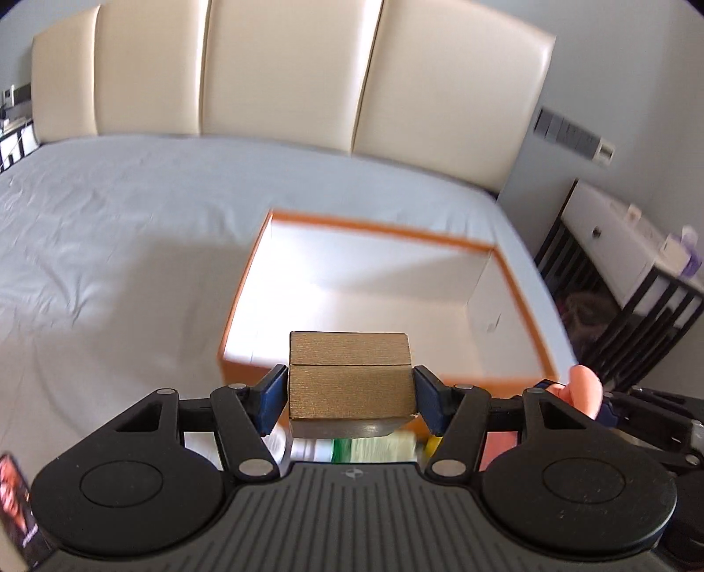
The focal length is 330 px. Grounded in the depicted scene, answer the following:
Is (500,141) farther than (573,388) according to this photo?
Yes

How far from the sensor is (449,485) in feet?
0.186

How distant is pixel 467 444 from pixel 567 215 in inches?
45.40

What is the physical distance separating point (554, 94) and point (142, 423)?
1153 millimetres

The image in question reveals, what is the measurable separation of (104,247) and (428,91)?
2.703 feet

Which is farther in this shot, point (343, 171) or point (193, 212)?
point (343, 171)

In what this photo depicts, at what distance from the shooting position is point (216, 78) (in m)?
0.729

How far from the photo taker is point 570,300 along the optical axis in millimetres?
1063

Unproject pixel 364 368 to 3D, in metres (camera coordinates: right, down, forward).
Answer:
(0.005, 0.032, 0.138)

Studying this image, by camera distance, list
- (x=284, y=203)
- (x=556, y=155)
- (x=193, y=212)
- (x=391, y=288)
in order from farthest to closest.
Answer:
(x=556, y=155)
(x=284, y=203)
(x=193, y=212)
(x=391, y=288)

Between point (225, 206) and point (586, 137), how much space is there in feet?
3.638

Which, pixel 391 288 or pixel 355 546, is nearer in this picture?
pixel 355 546

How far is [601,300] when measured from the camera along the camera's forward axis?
105.6 cm

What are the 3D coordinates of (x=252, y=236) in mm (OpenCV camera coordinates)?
(-171, -95, 532)

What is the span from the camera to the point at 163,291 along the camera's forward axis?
0.407 meters

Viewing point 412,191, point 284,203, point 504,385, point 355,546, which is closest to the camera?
point 355,546

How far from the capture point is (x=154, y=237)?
48.9 centimetres

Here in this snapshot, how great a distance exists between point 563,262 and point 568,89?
0.673 metres

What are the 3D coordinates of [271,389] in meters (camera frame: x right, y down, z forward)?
(-0.031, 0.036, 0.117)

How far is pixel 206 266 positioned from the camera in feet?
1.509

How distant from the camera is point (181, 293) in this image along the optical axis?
16.20 inches

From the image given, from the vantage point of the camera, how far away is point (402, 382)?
0.445 ft

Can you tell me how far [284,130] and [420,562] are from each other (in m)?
0.969
